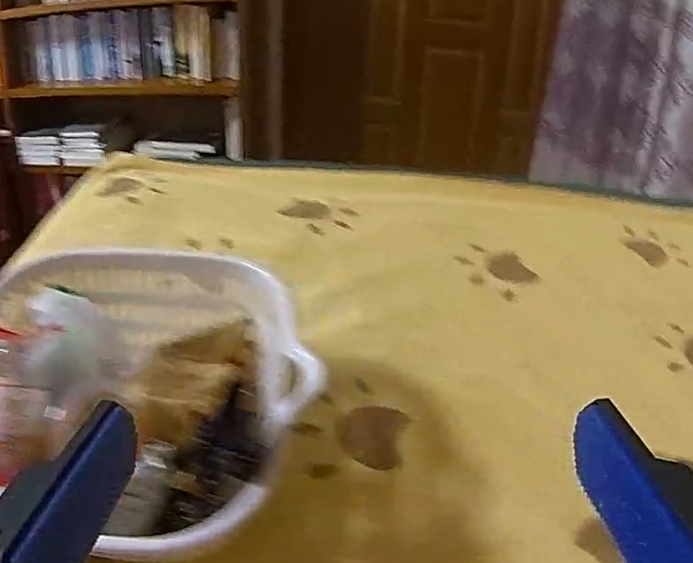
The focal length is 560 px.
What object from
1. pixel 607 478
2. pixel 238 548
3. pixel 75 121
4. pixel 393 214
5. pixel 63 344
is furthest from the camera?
pixel 75 121

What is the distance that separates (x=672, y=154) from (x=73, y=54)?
1641 millimetres

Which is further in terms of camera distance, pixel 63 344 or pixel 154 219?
pixel 154 219

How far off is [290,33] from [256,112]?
265mm

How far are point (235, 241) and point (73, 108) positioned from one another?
1.557 m

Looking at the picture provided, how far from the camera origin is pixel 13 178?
162.6cm

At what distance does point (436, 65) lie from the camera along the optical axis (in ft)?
5.187

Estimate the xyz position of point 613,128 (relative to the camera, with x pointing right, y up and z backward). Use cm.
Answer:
(65.6, 36.9, -122.5)

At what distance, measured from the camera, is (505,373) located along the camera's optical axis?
0.334 m

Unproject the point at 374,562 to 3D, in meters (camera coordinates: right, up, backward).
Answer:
(0.012, -0.128, -0.232)

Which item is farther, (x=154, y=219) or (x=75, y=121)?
(x=75, y=121)

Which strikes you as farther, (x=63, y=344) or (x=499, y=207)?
(x=499, y=207)

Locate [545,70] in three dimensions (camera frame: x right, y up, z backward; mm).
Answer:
(607, 638, -1542)

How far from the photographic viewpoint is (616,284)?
41.3cm

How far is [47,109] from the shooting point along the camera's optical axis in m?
1.608

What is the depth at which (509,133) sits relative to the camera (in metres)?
1.666

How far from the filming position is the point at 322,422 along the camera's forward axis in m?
0.297

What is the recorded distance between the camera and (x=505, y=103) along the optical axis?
161.8 centimetres

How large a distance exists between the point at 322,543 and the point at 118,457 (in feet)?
0.538

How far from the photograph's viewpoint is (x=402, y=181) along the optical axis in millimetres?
530

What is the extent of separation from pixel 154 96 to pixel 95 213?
1.365 meters

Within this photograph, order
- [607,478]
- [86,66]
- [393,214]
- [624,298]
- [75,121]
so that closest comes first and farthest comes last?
[607,478] → [624,298] → [393,214] → [86,66] → [75,121]

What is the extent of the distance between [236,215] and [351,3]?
1.294 m
